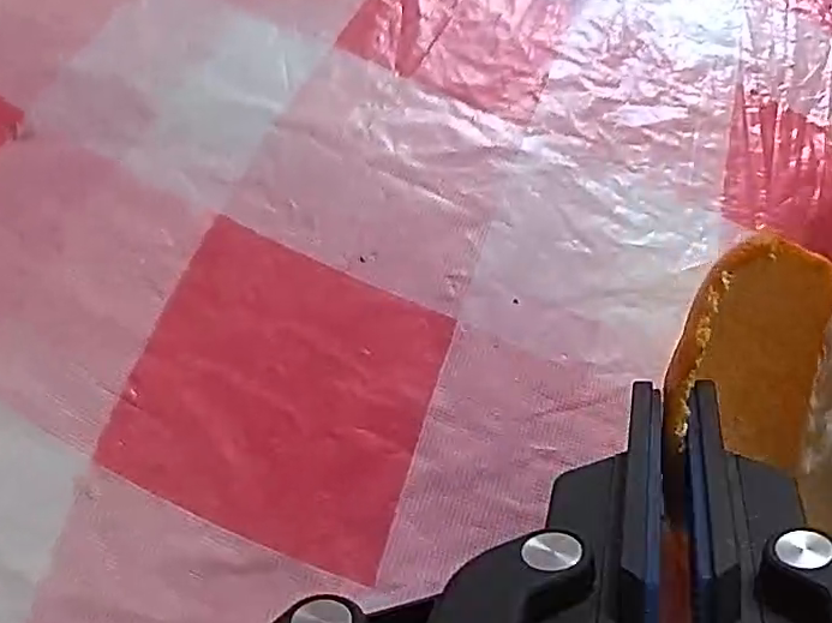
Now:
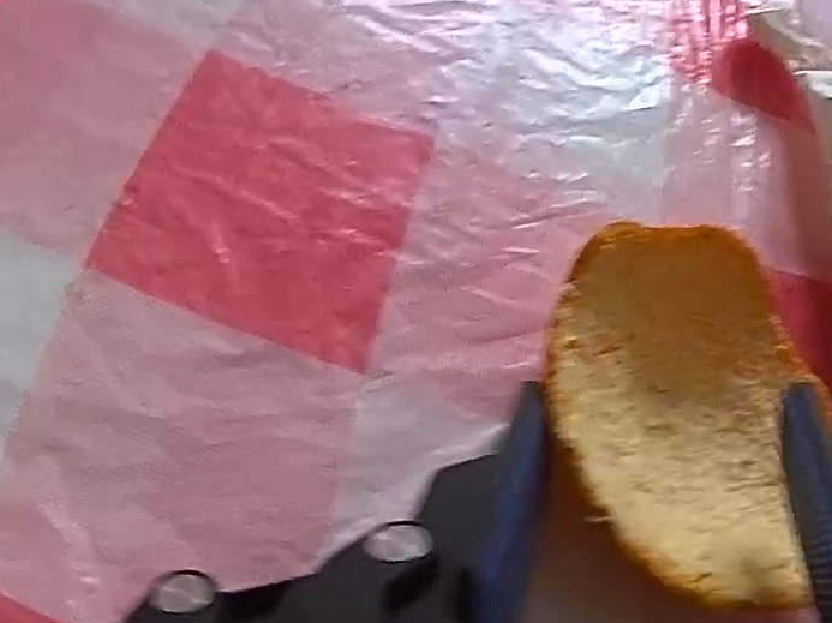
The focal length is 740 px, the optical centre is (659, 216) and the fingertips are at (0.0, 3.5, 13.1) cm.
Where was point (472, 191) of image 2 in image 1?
[494, 380]
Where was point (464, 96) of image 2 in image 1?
[490, 267]
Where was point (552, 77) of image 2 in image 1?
[590, 236]
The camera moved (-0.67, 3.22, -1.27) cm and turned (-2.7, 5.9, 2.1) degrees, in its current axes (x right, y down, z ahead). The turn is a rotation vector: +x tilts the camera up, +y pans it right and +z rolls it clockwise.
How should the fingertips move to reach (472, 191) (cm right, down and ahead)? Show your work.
Match in image 1: (494, 380)
Lens distortion: small
Corrected for the turn = (494, 380) rotated by (2.7, -5.9, -2.1) degrees = (420, 355)
Disparity in y = 355 - 191 = 164 px
Pixels from centre = 355 - 216 = 139 px
Depth = (focal length · move down - pixels from centre · move ahead) / disparity = (740 · 3.22 - 139 · (-1.27)) / 164 = (2382.8 - (-176.53)) / 164 = 2559.33 / 164 = 15.6 cm
Right of the camera = (x - centre x) · depth / focal length = (472 - 659) · 15.6 / 740 = -3.9 cm
Down from the camera = (y - centre y) · depth / focal length = (191 - 216) · 15.6 / 740 = -0.5 cm
From the fingertips = (right, down, depth) - fingertips = (-3.9, -0.5, 15.6) - (0.0, 3.5, 13.1) = (-3.9, -4.0, 2.5) cm
Would the fingertips close on that exact spot? no
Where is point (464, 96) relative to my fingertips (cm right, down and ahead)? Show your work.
Match in image 1: (490, 267)
Lens distortion: small
Corrected for the turn = (490, 267) rotated by (2.7, -5.9, -2.1) degrees = (410, 241)
Disparity in y = 241 - 96 = 145 px
Pixels from centre = 241 - 216 = 25 px
Depth = (focal length · move down - pixels from centre · move ahead) / disparity = (740 · 3.22 - 25 · (-1.27)) / 145 = (2382.8 - (-31.75)) / 145 = 2414.55 / 145 = 16.7 cm
Right of the camera ≈ -4.5 cm
Down from the camera ≈ -2.8 cm
From the fingertips = (right, down, depth) - fingertips = (-4.5, -2.8, 16.7) - (0.0, 3.5, 13.1) = (-4.5, -6.3, 3.6) cm
Would the fingertips close on that exact spot? no
